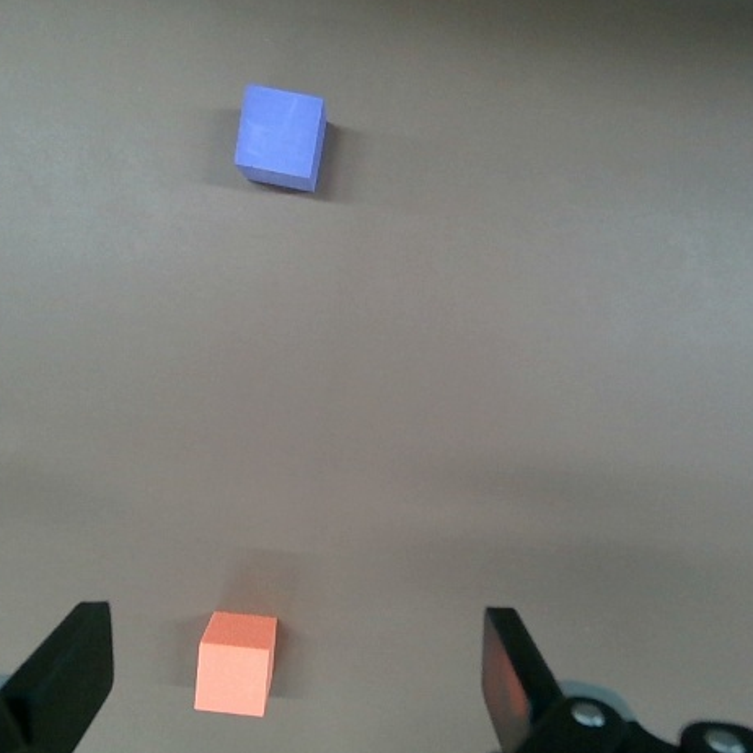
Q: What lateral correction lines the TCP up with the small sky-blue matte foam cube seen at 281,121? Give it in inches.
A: About 1.3 in left.
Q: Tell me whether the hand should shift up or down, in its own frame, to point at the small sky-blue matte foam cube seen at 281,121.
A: Move the gripper up.
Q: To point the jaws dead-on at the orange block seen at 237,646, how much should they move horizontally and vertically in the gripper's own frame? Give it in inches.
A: Move 3.1 in left and 8.0 in down.
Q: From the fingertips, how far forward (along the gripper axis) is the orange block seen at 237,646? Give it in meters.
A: 0.356 m forward.
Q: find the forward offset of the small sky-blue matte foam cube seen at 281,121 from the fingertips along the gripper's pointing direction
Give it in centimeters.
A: Roughly 33.7 cm.
